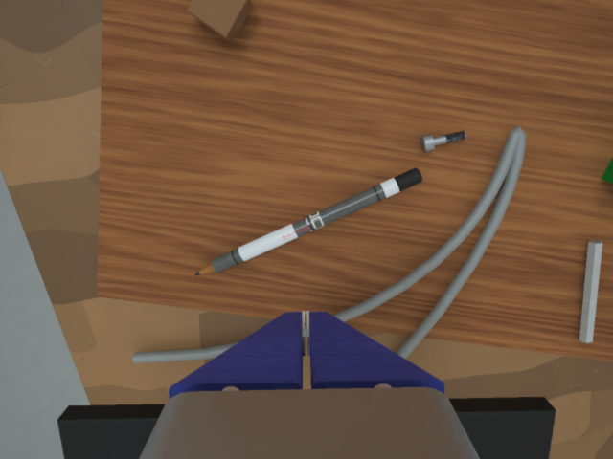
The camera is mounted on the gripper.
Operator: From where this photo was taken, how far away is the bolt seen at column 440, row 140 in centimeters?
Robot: 23.4 cm from the camera.
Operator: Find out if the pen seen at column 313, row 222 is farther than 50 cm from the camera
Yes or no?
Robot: no
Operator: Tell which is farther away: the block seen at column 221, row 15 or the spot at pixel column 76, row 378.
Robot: It's the spot at pixel column 76, row 378.
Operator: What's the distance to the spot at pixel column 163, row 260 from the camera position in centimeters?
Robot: About 25.7 cm.
